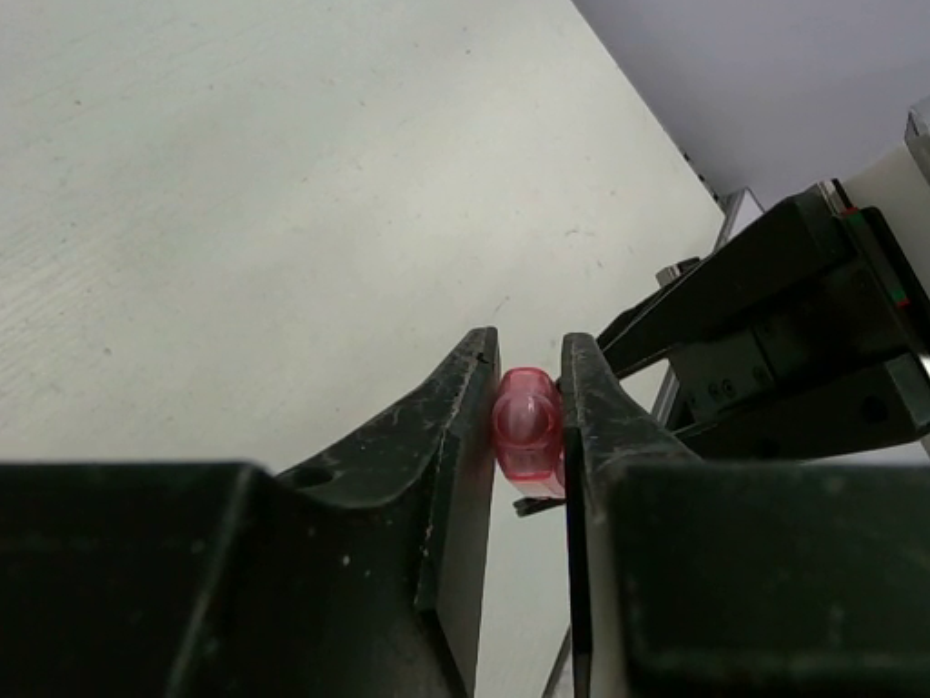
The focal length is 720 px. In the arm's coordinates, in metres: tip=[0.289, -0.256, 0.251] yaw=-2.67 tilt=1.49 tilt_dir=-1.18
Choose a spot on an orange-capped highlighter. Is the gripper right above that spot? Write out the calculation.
Orange-capped highlighter: pixel (527, 408)
Spot straight below the gripper: (148, 528)
Offset right in the picture: about -0.011 m, after correcting for the viewing angle (in raw pixels, the point is right of the landing spot)
Offset up in the picture: about -0.020 m, after correcting for the viewing angle (in raw pixels, the point is above the landing spot)
Picture right, in the arm's axes = (cos(yaw), sin(yaw)) = (cos(-2.67), sin(-2.67)) = (-0.891, -0.454)
Picture up, in the arm's axes = (-sin(yaw), cos(yaw)) = (0.454, -0.891)
Move = offset right * picture right + offset up * picture up = -0.011 * (-0.891, -0.454) + (-0.020) * (0.454, -0.891) = (0.001, 0.023) m
New position = tip + move = (0.289, -0.256) + (0.001, 0.023) = (0.290, -0.233) m
Distance to move = sqrt(0.001^2 + 0.023^2) = 0.023 m
Lined up (within 0.02 m)? 0.023 >= 0.02, so no
